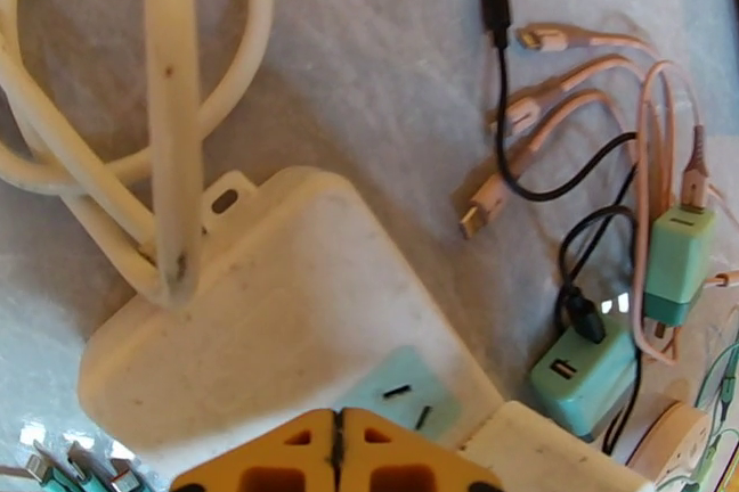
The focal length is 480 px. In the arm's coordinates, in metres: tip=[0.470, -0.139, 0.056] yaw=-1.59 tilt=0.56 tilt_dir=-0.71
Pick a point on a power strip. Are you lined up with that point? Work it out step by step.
Power strip: pixel (257, 306)
Going straight down, the gripper lands at: (320, 395)
Gap right in the image ≈ -0.014 m
Gap up in the image ≈ 0.023 m
Image right, in the arm's axes = (cos(yaw), sin(yaw)) = (cos(-1.59), sin(-1.59)) = (-0.019, -1.000)
Image up, in the arm's axes = (-sin(yaw), cos(yaw)) = (1.000, -0.019)
Move = gap right × image right + gap up × image up = -0.014 × (-0.019, -1.000) + 0.023 × (1.000, -0.019) = (0.023, 0.014) m
Goal = tip + move = (0.470, -0.139) + (0.023, 0.014) = (0.493, -0.125) m
Distance to move = √(0.023² + 0.014²) = 0.027 m
Lined up (within 0.02 m)? 0.027 ≥ 0.02, so no
